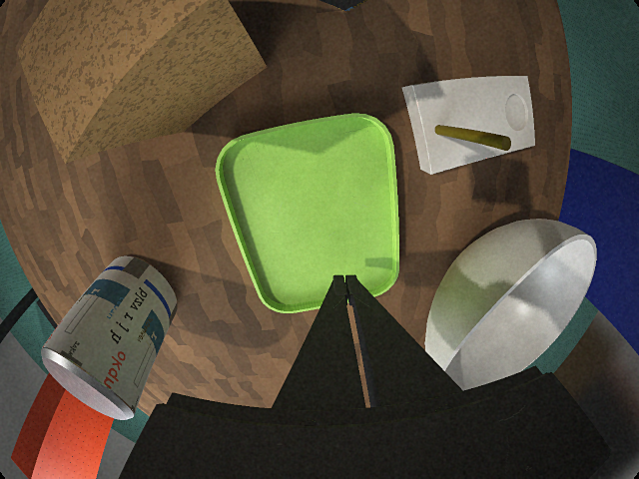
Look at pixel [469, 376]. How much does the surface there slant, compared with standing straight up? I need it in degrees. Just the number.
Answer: 10
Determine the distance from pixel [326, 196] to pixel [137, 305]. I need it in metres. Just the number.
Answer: 0.147
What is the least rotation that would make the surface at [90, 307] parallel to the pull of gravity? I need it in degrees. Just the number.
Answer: 0
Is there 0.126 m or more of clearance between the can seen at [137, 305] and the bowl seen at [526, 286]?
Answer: yes
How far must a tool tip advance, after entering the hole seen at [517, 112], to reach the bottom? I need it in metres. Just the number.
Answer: 0.003
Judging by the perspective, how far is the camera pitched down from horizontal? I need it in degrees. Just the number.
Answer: 62
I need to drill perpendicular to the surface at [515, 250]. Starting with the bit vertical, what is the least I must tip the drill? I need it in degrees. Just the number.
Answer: 82
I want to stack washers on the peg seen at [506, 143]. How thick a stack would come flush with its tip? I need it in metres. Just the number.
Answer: 0.057
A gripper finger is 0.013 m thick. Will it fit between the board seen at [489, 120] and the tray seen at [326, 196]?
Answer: yes
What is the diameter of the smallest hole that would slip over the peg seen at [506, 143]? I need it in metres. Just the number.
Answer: 0.006
